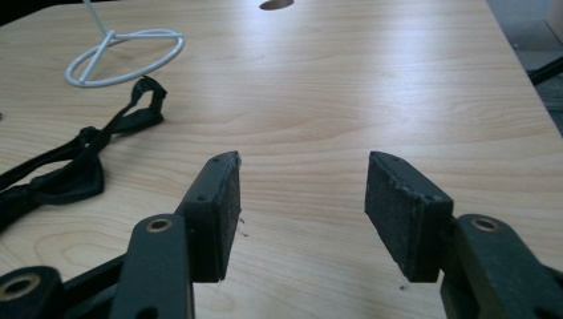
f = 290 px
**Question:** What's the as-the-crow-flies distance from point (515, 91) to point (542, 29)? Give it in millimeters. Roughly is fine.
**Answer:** 1956 mm

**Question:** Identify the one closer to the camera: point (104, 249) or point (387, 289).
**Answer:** point (387, 289)

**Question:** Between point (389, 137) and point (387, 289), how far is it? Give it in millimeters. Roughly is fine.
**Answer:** 97 mm

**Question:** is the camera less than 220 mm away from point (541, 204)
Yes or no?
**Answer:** yes

